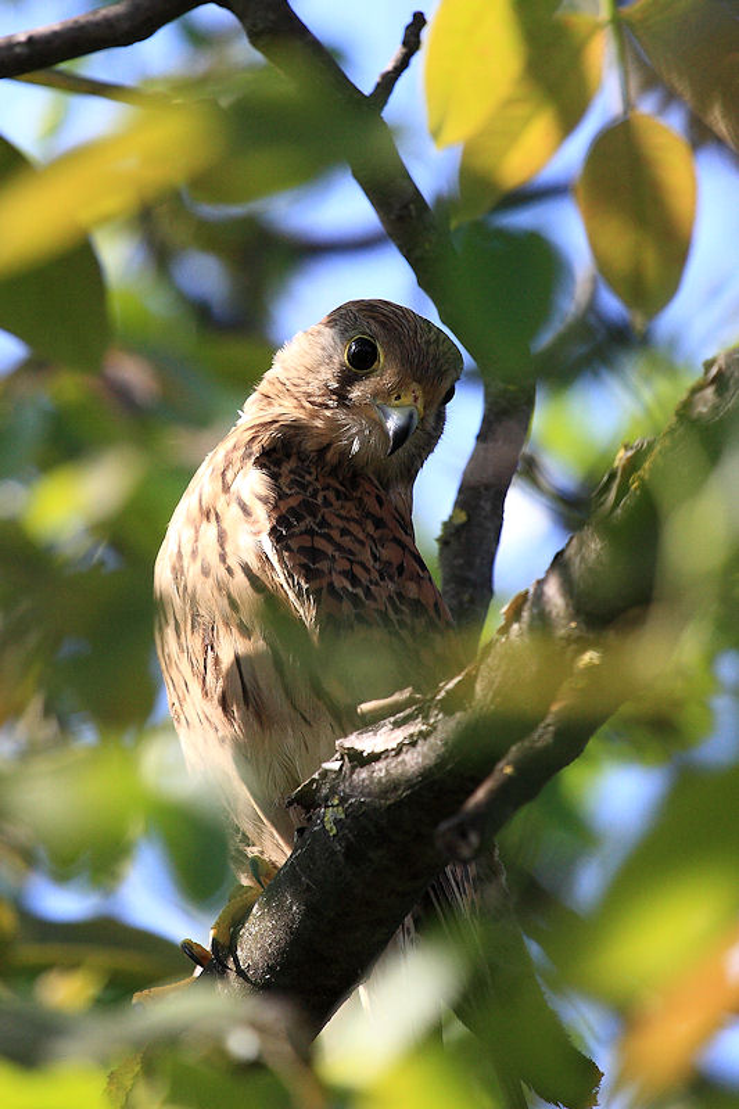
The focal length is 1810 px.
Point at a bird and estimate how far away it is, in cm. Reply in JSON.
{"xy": [304, 566], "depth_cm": 66.5}
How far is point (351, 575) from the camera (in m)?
0.682
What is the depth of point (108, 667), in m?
0.346
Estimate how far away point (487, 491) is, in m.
0.706
